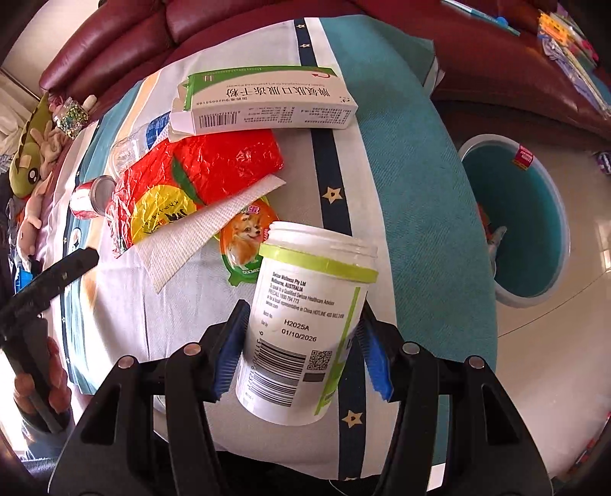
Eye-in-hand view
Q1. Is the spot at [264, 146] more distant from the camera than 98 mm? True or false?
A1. true

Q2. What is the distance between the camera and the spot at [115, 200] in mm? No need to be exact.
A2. 177

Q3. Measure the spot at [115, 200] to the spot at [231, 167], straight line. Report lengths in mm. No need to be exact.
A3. 132

